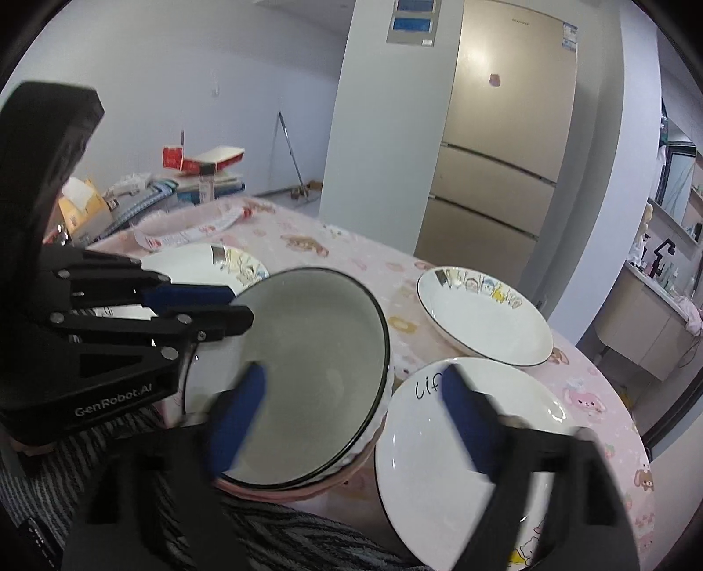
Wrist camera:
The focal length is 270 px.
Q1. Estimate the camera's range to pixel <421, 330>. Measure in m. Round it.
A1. It's about 0.3 m away.

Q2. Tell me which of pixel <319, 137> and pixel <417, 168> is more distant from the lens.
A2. It's pixel <319, 137>.

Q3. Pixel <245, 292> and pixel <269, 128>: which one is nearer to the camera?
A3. Pixel <245, 292> is closest.

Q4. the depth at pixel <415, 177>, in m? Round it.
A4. Approximately 1.6 m.

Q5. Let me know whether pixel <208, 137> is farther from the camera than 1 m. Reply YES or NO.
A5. YES

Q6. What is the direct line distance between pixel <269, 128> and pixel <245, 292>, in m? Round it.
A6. Close to 3.1 m.

